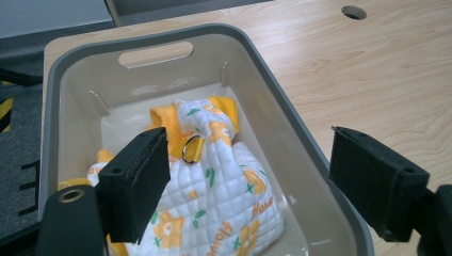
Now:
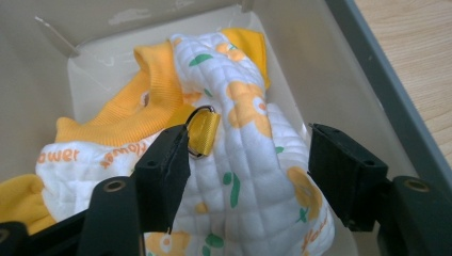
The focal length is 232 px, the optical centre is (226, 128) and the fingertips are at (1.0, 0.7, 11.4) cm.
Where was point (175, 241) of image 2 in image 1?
[174, 225]
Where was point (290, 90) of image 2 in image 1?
[255, 135]
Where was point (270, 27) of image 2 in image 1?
[240, 95]
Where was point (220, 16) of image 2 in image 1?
[206, 89]
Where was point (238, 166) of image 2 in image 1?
[213, 162]
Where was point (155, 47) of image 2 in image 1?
[164, 107]
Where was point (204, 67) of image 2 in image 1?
[195, 115]
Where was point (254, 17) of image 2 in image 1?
[229, 90]
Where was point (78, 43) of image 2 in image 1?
[110, 107]
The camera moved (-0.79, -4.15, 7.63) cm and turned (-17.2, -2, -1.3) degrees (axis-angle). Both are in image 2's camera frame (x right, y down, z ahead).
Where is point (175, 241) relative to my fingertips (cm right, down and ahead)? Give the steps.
Match in image 1: (174, 225)
Lens distortion: small
Corrected for the turn = (174, 225) rotated by (17.2, 2, 1.3) degrees = (185, 149)
Parallax in y = 149 - 241 = -92 px
Pixels from centre = 149 - 128 = 21 px
Depth = (focal length * move down - pixels from centre * move ahead) / parallax = (232 * (-4.15) - 21 * 7.63) / (-92) = (-962.8 - 160.23) / (-92) = -1123.03 / (-92) = 12.2 cm
Right of the camera = (x - centre x) * depth / focal length = (175 - 226) * 12.2 / 232 = -2.7 cm
Down from the camera = (y - centre y) * depth / focal length = (241 - 128) * 12.2 / 232 = 5.9 cm
Offset = (right, down, depth) - fingertips = (-2.7, 5.9, 12.2) - (1.0, 0.7, 11.4) = (-3.7, 5.2, 0.8) cm
Between the fingers? no
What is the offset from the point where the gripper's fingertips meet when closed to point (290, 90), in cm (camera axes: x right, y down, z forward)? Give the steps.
Match in image 1: (255, 135)
Lens distortion: small
Corrected for the turn = (255, 135) rotated by (17.2, 2, 1.3) degrees = (265, 64)
Parallax in y = 64 - 90 = -26 px
Pixels from centre = 64 - 128 = -64 px
Depth = (focal length * move down - pixels from centre * move ahead) / parallax = (232 * (-4.15) - (-64) * 7.63) / (-26) = (-962.8 - (-488.32)) / (-26) = -474.48 / (-26) = 18.2 cm
Right of the camera = (x - centre x) * depth / focal length = (290 - 226) * 18.2 / 232 = 5.0 cm
Down from the camera = (y - centre y) * depth / focal length = (90 - 128) * 18.2 / 232 = -3.0 cm
Offset = (right, down, depth) - fingertips = (5.0, -3.0, 18.2) - (1.0, 0.7, 11.4) = (4.0, -3.7, 6.8) cm
Between the fingers? no
